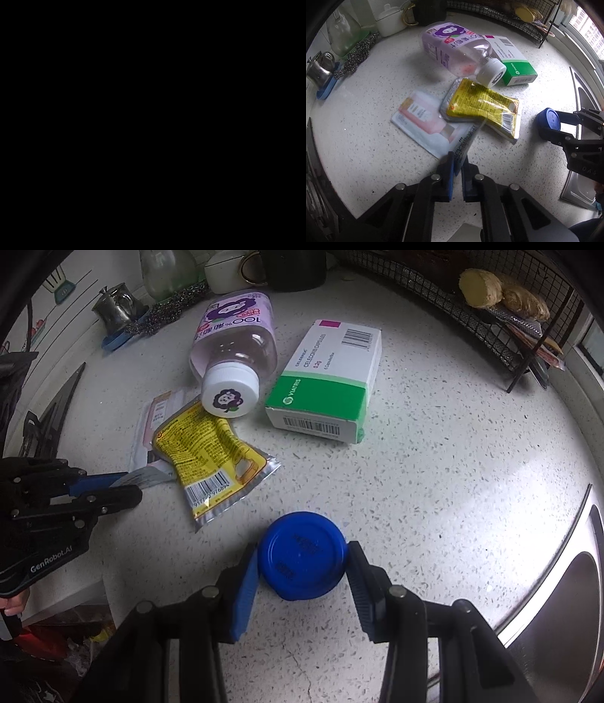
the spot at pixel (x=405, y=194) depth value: 0.061 m
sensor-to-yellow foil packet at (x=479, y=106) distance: 0.130 m
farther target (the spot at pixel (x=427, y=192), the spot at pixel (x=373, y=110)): the spot at pixel (x=373, y=110)
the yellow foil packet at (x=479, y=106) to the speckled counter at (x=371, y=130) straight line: 0.149 m
